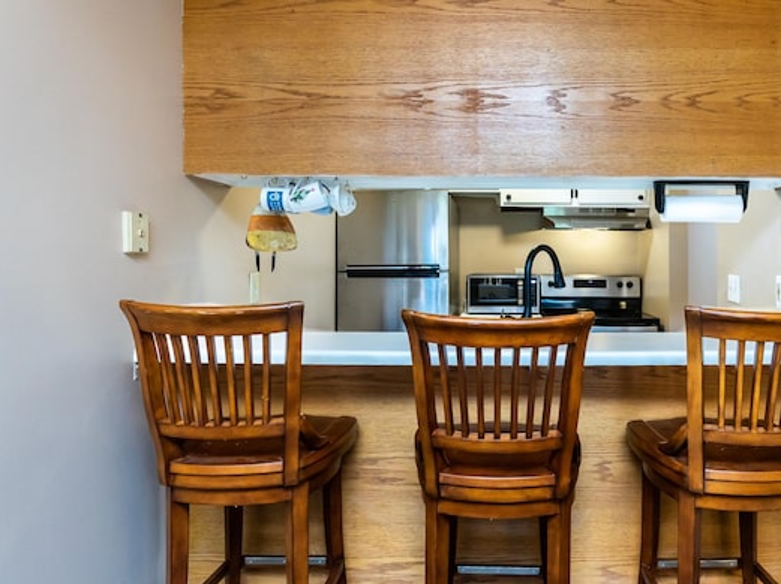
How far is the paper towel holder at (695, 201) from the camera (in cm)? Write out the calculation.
Edge pixels: (653, 201), (748, 201)
Physical size ≈ 30.7 cm
Apparent size = 748 - 653 = 95 px
Focal length ≈ 550 px
Depth = focal length × physical size / apparent size = 550 × 30.7 / 95 = 177.7 cm
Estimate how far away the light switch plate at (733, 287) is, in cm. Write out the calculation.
Edge pixels: (733, 274), (733, 304)
Physical size ≈ 13.5 cm
Apparent size = 304 - 274 = 30 px
Depth = focal length × physical size / apparent size = 550 × 13.5 / 30 = 247.5 cm
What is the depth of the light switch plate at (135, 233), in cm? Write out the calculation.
Edge pixels: (135, 211), (135, 255)
Physical size ≈ 12.0 cm
Apparent size = 255 - 211 = 44 px
Depth = focal length × physical size / apparent size = 550 × 12.0 / 44 = 150.0 cm
